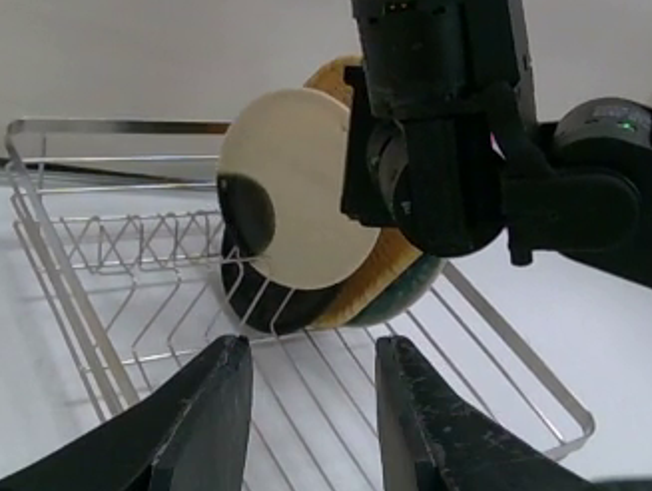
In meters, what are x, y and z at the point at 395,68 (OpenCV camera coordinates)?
(0.029, -0.074, 0.330)

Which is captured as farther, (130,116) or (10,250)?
(130,116)

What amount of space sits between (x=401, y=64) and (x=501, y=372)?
18.42 inches

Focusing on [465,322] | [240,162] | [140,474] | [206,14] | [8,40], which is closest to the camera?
[140,474]

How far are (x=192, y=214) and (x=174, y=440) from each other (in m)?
0.631

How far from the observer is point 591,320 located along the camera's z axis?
2.862 feet

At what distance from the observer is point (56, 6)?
26.62 inches

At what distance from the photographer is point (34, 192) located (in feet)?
2.117

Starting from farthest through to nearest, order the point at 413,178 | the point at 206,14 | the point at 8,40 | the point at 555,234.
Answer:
the point at 206,14, the point at 8,40, the point at 413,178, the point at 555,234

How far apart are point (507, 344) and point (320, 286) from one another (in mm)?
269

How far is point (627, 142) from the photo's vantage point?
307mm

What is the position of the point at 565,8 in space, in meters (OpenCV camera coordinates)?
(0.271, -0.268, 0.882)

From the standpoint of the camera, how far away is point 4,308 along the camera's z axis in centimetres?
59.3

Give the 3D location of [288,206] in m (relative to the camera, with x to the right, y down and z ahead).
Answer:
(-0.028, -0.029, 0.594)

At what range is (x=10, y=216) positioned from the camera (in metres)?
0.680

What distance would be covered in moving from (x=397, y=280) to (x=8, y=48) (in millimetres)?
393

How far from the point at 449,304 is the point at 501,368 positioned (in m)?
0.097

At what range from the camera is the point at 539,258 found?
3.097ft

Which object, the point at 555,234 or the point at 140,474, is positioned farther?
the point at 555,234

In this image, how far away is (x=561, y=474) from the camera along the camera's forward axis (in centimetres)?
7.9

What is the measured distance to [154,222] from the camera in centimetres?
74.5

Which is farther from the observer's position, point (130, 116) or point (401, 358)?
point (130, 116)

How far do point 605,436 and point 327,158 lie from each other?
14.89 inches
